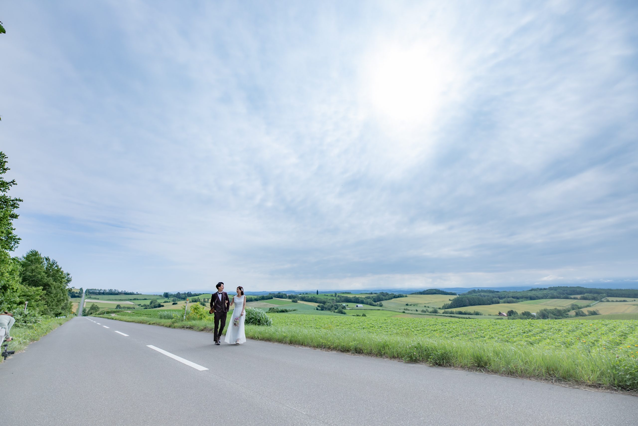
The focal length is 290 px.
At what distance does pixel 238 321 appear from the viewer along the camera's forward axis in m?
10.2

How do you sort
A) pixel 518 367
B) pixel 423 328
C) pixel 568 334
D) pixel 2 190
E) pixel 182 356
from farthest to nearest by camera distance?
pixel 423 328 > pixel 568 334 > pixel 2 190 > pixel 182 356 > pixel 518 367

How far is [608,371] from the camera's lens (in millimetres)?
4402

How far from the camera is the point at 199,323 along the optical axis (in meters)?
17.5

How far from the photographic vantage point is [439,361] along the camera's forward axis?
6332 mm

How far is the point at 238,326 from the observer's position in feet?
33.5

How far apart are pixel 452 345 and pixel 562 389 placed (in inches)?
93.8

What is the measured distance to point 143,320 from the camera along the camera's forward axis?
30344mm

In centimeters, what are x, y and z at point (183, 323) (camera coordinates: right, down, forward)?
(-868, 706, 1878)

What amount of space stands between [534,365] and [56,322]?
49761mm

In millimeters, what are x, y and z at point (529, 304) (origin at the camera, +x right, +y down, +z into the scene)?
(39414, 17102, 55031)

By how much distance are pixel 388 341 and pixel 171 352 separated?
614 cm

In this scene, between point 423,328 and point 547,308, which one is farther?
point 547,308

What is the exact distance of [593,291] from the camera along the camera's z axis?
51312 millimetres

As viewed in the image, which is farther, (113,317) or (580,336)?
(113,317)

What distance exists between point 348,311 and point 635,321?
50401mm

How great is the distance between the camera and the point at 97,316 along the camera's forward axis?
6862 centimetres

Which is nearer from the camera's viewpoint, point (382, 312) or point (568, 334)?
point (568, 334)

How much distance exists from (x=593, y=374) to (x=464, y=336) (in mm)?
23080

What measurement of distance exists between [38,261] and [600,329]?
76.2 m

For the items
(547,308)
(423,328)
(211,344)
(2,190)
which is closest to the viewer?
(211,344)

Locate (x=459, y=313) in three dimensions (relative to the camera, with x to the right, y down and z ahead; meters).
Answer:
(27.44, 19.52, 57.34)

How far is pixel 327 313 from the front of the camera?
67.1 metres
